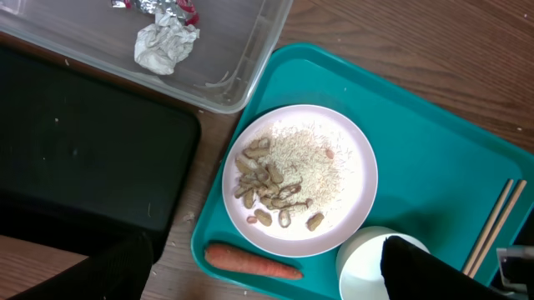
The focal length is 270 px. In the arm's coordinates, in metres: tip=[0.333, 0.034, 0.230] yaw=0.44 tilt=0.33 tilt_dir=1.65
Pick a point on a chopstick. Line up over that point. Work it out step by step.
Chopstick: at (497, 228)
Going straight down, the gripper lands at: (243, 151)
Gap right in the picture ≈ 0.354 m
Gap up in the picture ≈ -0.114 m
Picture right, in the arm's axes = (cos(yaw), sin(yaw)) = (cos(0.44), sin(0.44)) = (0.905, 0.426)
Picture up, in the arm's axes = (-sin(yaw), cos(yaw)) = (-0.426, 0.905)
Move = gap right * picture right + gap up * picture up = 0.354 * (0.905, 0.426) + (-0.114) * (-0.426, 0.905) = (0.369, 0.048) m
New position = tip + move = (0.333, 0.034) + (0.369, 0.048) = (0.702, 0.082) m
Distance to move = sqrt(0.369^2 + 0.048^2) = 0.372 m
Lined up to begin with (within 0.02 m)? 0.372 >= 0.02, so no
